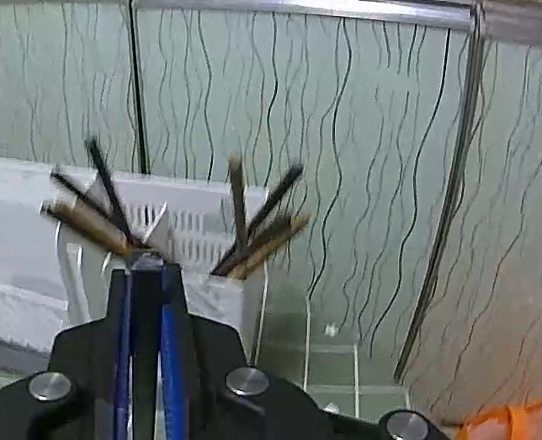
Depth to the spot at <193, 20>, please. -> 62.6 centimetres
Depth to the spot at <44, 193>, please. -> 36.6 centimetres
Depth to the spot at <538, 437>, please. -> 62.2 centimetres
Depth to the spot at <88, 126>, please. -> 76.2 centimetres
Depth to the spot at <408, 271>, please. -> 72.4 centimetres
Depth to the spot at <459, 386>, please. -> 79.0 centimetres
